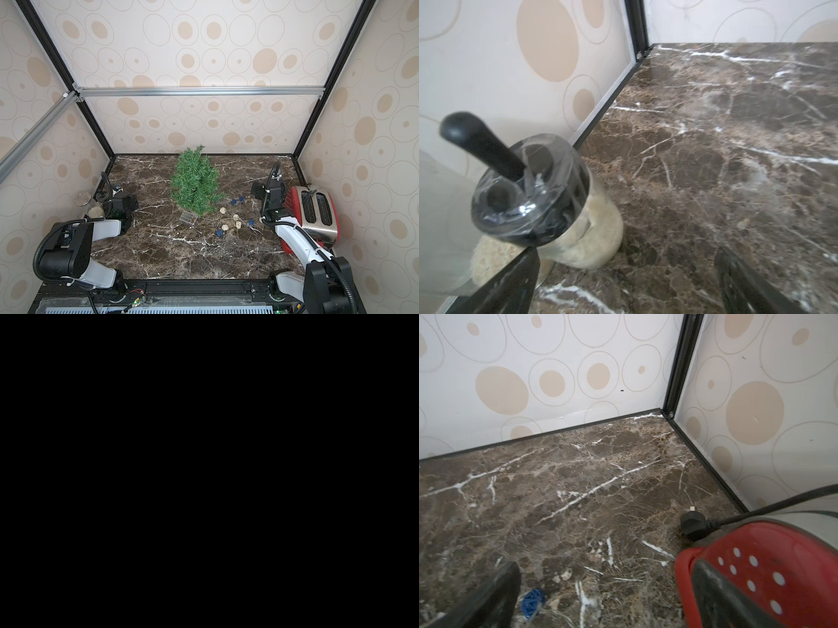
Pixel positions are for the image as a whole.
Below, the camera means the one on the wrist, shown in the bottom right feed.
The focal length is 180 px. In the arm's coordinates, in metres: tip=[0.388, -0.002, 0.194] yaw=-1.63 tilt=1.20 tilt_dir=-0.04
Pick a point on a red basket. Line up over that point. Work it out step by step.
Red basket: pixel (763, 572)
Spot straight below the gripper: (612, 610)
Error right in the image ≈ 0.100 m
Error up in the image ≈ 0.005 m
Image right, in the arm's axes = (cos(yaw), sin(yaw)) = (cos(-1.63), sin(-1.63)) = (-0.059, -0.998)
Image up, in the arm's axes = (-sin(yaw), cos(yaw)) = (0.998, -0.059)
Move = error right · image right + error up · image up = 0.100 · (-0.059, -0.998) + 0.005 · (0.998, -0.059) = (-0.001, -0.100) m
Target = tip + move = (0.388, -0.002) + (-0.001, -0.100) = (0.387, -0.102) m
Distance to move = √((-0.001)² + (-0.100)²) = 0.100 m
Lined up before moving (within 0.02 m)? 0.100 ≥ 0.02, so no
